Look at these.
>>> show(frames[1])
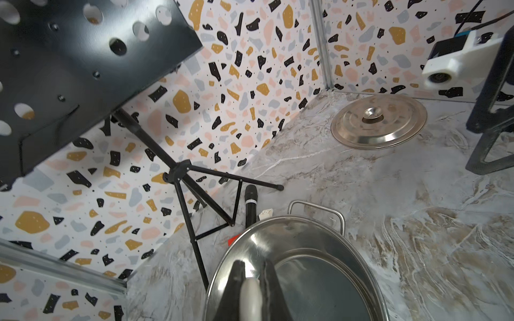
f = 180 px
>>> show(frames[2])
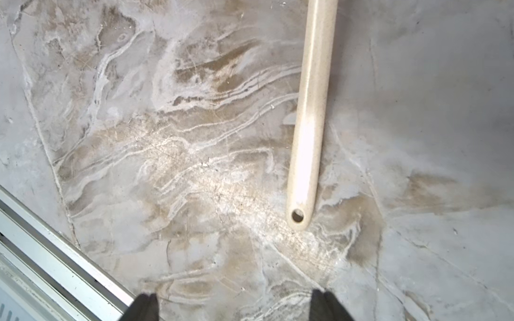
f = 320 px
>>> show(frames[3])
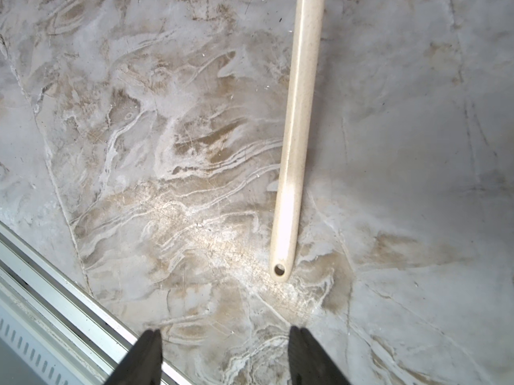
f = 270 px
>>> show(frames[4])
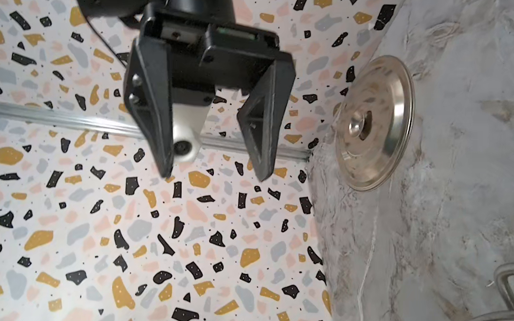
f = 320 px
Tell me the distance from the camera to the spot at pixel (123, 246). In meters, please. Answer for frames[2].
0.267 m
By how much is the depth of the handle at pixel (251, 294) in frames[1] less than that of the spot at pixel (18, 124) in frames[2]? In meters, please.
0.205 m
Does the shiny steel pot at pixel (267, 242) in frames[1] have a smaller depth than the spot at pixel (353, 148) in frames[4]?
yes
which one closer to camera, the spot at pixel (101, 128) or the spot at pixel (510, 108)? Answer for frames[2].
the spot at pixel (510, 108)
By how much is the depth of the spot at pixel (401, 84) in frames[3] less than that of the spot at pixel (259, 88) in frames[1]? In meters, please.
0.524 m
